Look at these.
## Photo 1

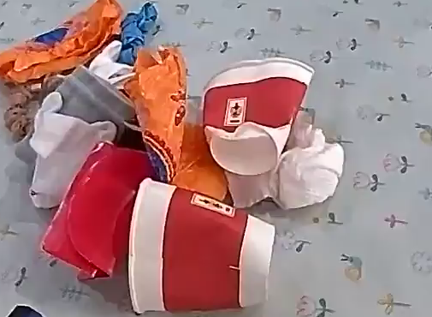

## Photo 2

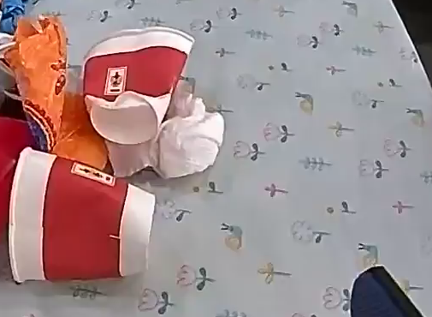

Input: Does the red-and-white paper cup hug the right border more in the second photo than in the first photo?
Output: No
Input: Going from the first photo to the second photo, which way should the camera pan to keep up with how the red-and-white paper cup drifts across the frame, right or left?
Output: Left
